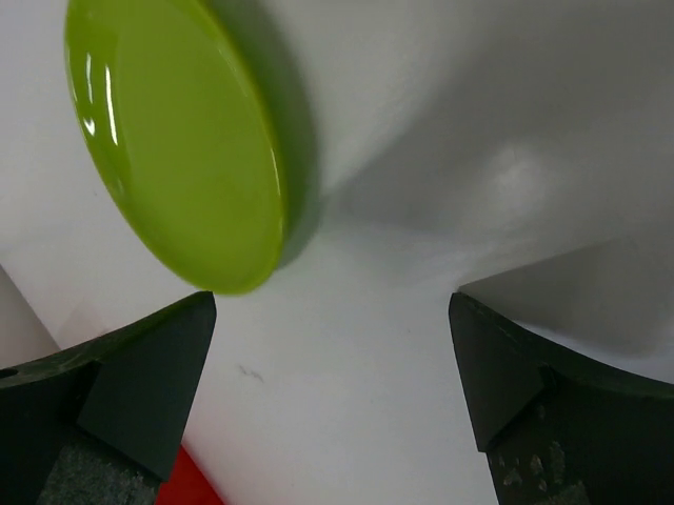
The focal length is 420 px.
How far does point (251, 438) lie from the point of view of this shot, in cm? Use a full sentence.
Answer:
From where the picture was taken, point (251, 438) is about 33.2 centimeters away.
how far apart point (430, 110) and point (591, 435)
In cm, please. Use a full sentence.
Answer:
The direct distance between point (430, 110) and point (591, 435) works out to 9.2 centimeters.
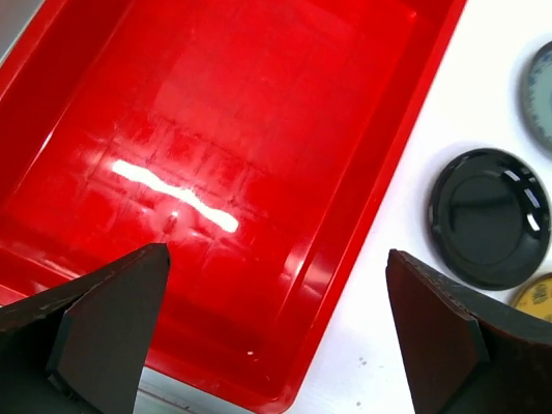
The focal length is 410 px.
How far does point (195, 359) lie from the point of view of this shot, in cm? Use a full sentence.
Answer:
From where the picture was taken, point (195, 359) is about 30.9 centimeters away.
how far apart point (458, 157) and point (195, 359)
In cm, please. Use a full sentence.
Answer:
The direct distance between point (458, 157) and point (195, 359) works out to 31.8 centimeters.
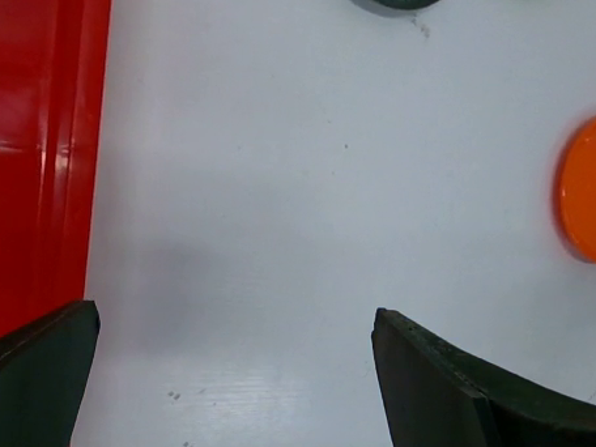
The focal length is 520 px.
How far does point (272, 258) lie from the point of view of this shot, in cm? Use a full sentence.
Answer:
From where the picture was taken, point (272, 258) is about 37.6 centimeters away.
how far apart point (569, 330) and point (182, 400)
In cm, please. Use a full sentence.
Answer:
The direct distance between point (569, 330) and point (182, 400) works out to 41.5 centimeters.
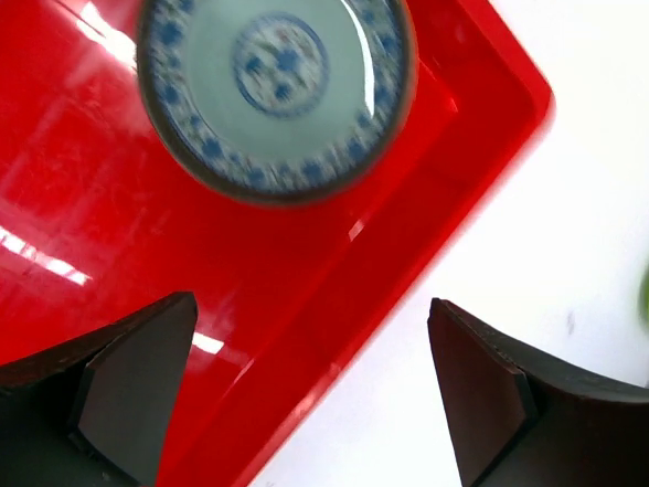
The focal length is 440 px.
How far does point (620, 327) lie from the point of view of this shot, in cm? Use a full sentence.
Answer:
From where the picture was taken, point (620, 327) is about 46.1 centimeters away.
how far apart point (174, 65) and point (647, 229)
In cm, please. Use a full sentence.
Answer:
The direct distance between point (174, 65) and point (647, 229) works out to 44.9 centimeters.
